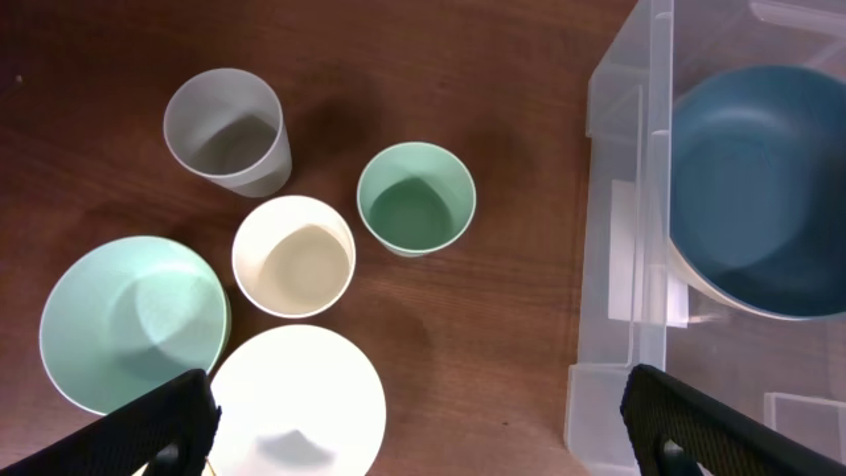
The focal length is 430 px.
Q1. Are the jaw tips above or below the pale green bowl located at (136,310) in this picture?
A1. below

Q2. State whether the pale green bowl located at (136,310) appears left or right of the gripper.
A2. left

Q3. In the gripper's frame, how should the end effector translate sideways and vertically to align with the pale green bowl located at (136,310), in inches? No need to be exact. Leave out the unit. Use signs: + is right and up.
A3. [-9, -5]

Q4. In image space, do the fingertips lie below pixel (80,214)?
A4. yes

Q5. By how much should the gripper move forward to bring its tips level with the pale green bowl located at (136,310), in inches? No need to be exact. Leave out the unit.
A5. 8

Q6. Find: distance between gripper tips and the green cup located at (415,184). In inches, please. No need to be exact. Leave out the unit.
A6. 11

